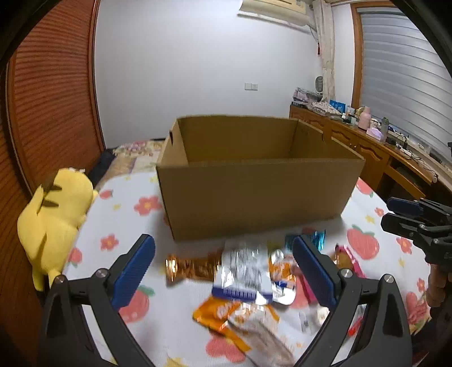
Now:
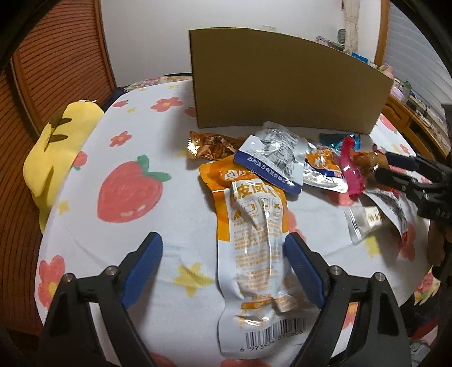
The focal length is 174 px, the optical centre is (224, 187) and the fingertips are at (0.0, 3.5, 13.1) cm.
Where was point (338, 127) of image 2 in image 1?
[307, 220]
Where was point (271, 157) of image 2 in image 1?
[241, 281]
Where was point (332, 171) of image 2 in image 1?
[285, 283]
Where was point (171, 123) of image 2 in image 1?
[152, 232]
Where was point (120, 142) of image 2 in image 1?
[109, 246]
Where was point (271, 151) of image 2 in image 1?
[240, 277]
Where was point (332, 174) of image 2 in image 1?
[285, 285]
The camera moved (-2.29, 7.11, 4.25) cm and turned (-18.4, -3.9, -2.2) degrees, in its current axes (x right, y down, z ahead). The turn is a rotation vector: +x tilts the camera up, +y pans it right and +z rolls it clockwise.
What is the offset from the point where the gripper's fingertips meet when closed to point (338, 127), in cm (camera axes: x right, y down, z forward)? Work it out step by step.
Match in image 1: (307, 220)
Lens distortion: too large to triangulate
Estimated depth ≈ 21.4 cm
Right of the camera ≈ 17.6 cm
Down from the camera ≈ -9.2 cm
From the fingertips = (right, down, depth) - fingertips = (17.6, -9.2, 21.4) - (0.0, 3.5, 13.1) = (17.6, -12.7, 8.3) cm
Between the fingers? no
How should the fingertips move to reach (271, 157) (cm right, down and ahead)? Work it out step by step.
Match in image 1: (241, 281)
Lens distortion: too large to triangulate
Estimated depth ≈ 15.0 cm
Right of the camera ≈ 4.2 cm
Down from the camera ≈ -2.7 cm
From the fingertips = (right, down, depth) - fingertips = (4.2, -2.7, 15.0) - (0.0, 3.5, 13.1) = (4.2, -6.2, 1.9) cm
Between the fingers? no
